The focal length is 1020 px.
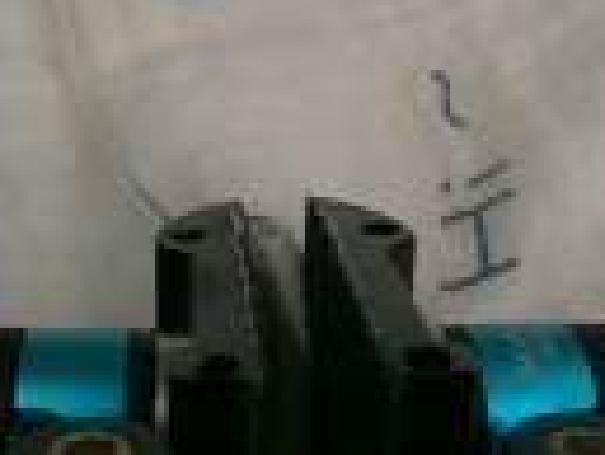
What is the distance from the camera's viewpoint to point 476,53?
12.3cm

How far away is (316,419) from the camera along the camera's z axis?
0.094 m

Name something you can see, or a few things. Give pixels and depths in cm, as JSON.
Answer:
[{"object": "cloth", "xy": [583, 44], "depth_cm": 13.4}]

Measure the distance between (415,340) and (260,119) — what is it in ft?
0.139

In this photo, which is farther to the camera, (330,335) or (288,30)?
(288,30)

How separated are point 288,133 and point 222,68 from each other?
0.038 feet

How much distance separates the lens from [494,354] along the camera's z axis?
82mm

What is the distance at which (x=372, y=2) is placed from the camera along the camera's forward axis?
5.16 inches

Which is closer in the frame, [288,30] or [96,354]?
[96,354]

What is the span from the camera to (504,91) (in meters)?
0.118

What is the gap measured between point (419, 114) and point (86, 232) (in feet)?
0.128

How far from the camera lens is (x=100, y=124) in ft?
0.385

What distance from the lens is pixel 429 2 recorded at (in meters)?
0.133

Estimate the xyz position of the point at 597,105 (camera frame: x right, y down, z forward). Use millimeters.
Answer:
(35, -15, 129)

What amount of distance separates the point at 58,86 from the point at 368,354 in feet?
0.214

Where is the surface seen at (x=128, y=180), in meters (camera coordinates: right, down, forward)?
(-0.019, -0.005, 0.110)

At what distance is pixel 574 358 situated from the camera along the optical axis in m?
0.083
